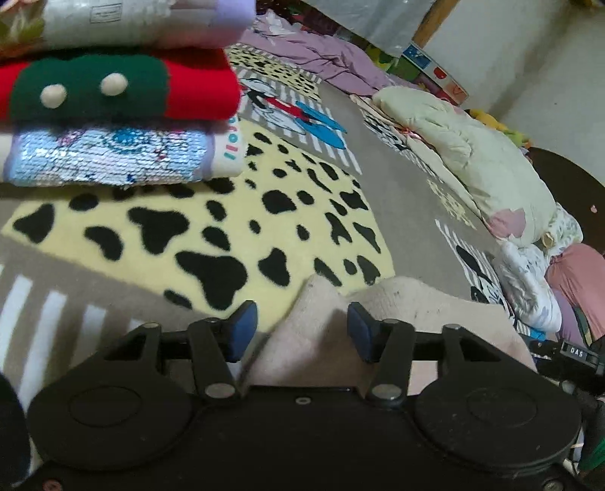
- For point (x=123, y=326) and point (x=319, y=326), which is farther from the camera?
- Point (x=319, y=326).
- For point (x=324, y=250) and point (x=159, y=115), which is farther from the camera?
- Point (x=324, y=250).
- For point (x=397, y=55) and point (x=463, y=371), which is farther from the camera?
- Point (x=397, y=55).
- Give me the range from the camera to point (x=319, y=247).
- 8.7 inches.
